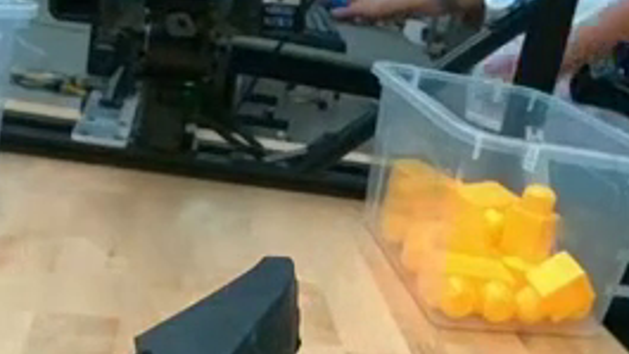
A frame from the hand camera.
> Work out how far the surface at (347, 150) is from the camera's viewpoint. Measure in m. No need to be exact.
Around 0.81 m.
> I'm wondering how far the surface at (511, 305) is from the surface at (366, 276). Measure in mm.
That's roughly 115 mm.
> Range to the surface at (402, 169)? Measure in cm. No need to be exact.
I'd estimate 63 cm.
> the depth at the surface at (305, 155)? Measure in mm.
800 mm from the camera.
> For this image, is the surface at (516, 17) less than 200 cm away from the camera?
Yes
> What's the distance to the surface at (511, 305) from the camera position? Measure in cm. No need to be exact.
Looks like 55 cm.
